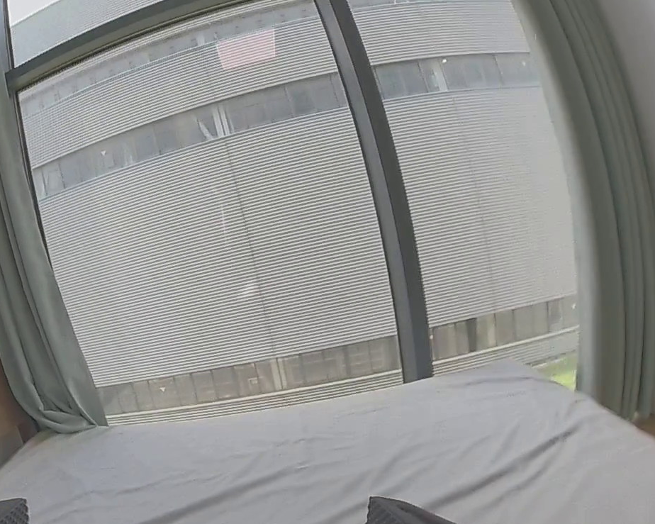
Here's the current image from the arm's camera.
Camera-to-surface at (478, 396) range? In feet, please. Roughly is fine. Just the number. 4
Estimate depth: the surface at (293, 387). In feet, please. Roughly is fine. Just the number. 5
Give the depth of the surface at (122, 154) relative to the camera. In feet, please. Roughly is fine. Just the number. 4
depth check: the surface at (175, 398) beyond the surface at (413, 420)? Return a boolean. true
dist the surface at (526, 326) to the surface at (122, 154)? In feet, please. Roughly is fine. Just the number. 6
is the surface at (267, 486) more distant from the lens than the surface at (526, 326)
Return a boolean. false
